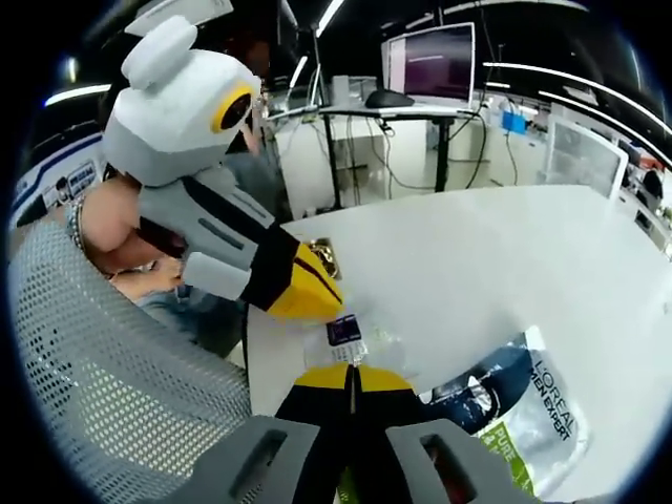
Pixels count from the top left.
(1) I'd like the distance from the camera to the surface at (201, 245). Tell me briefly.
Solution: 0.073 m.
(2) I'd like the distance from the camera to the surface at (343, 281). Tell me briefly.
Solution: 0.184 m.
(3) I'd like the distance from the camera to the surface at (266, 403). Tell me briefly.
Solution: 0.109 m.
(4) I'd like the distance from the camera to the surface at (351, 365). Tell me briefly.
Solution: 0.109 m.
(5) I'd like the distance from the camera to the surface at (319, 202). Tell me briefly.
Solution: 1.638 m.
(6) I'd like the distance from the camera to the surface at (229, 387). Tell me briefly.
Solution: 0.111 m.
